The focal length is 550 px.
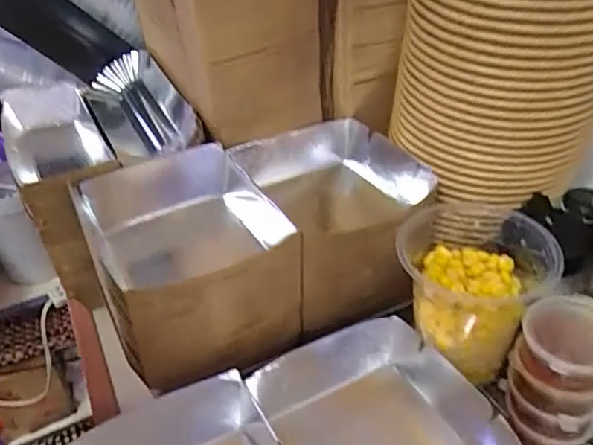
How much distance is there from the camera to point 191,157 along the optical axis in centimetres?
42.1

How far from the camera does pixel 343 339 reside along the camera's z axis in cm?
39.3

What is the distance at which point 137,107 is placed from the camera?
1.733 ft

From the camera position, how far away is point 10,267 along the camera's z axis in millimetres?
1119

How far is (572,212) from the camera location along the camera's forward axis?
388 millimetres

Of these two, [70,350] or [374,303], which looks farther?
[70,350]

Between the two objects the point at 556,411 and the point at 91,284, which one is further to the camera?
the point at 91,284

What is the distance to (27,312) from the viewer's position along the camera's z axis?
1.16 meters

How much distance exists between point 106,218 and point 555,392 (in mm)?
311

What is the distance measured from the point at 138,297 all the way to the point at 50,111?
0.32 meters

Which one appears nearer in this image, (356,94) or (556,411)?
(556,411)

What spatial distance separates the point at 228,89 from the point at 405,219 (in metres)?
0.17

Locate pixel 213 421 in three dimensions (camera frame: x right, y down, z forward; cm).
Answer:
(-5.2, 12.6, 34.4)

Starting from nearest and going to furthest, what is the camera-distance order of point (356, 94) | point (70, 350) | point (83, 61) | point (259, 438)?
point (259, 438), point (356, 94), point (83, 61), point (70, 350)

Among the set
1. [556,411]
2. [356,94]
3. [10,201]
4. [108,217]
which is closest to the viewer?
[556,411]

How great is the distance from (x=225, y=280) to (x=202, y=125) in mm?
166

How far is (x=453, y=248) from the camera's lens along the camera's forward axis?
381mm

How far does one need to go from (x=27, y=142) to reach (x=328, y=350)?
0.37 meters

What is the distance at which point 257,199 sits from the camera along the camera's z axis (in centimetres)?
43.9

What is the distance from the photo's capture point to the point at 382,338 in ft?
1.28

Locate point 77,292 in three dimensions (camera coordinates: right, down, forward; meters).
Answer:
(-0.181, 0.058, 0.442)

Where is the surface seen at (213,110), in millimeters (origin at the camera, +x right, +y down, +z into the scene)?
(-70, -95, 461)

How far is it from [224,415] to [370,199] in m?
0.21
